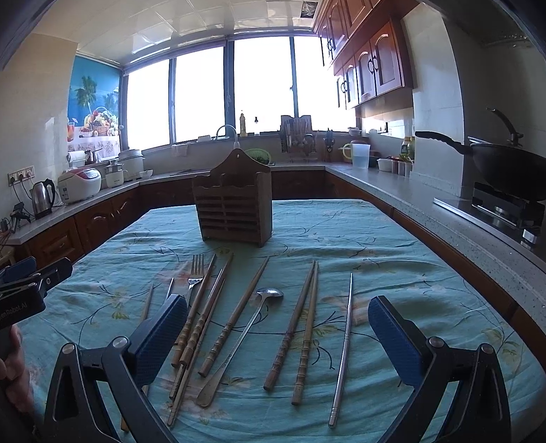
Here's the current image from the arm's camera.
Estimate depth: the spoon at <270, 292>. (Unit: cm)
24.9 centimetres.
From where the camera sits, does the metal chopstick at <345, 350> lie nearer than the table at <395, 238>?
Yep.
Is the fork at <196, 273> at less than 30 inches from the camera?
Yep.
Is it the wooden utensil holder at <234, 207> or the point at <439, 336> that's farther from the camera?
The wooden utensil holder at <234, 207>.
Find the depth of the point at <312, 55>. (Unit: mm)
1879 millimetres.
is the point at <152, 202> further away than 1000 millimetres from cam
Yep.
